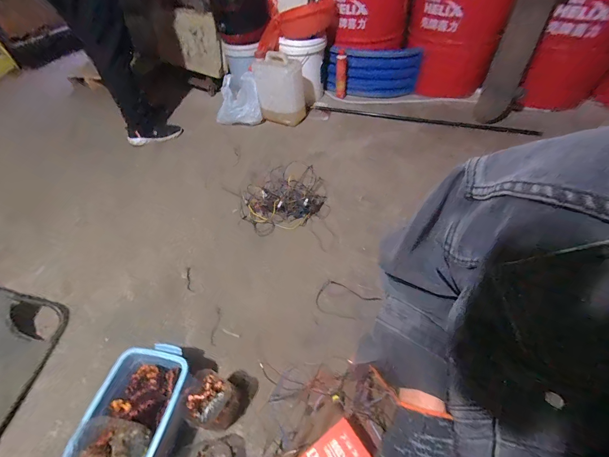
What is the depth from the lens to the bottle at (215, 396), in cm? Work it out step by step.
Edge pixels: (211, 369), (211, 430)
Real size across the view ≈ 16.0 cm
Size in pixels = 430 − 369 = 61 px
Focal length ≈ 270 px
Distance = focal length × real size / size in pixels = 270 × 16.0 / 61 = 70.8 cm
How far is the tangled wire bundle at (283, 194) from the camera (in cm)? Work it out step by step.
Edge pixels: (241, 212), (324, 187)
Real size across the view ≈ 38.9 cm
Size in pixels = √((324 − 241)² + (212 − 187)²) = 87 px
Distance = focal length × real size / size in pixels = 270 × 38.9 / 87 = 120.7 cm
